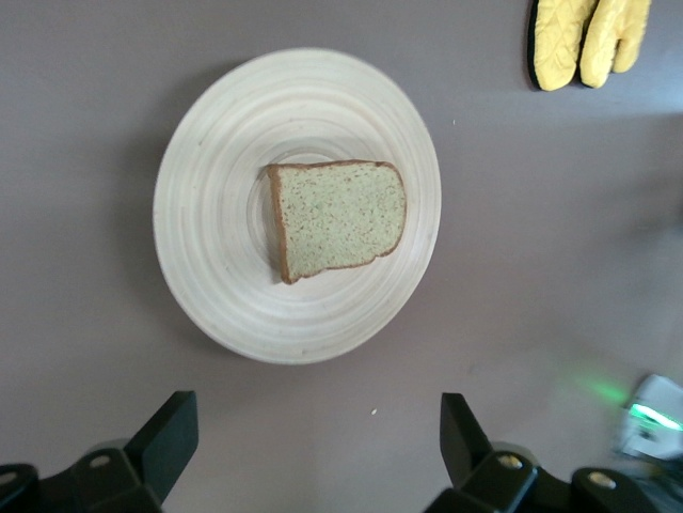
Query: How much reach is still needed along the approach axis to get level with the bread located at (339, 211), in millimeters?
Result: 260 millimeters
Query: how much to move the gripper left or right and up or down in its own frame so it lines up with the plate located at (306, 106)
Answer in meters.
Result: left by 0.025 meters, then up by 0.186 meters
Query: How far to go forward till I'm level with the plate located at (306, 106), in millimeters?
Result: 236 millimeters
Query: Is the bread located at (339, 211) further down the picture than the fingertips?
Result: no
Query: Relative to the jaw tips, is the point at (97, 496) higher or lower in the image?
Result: lower
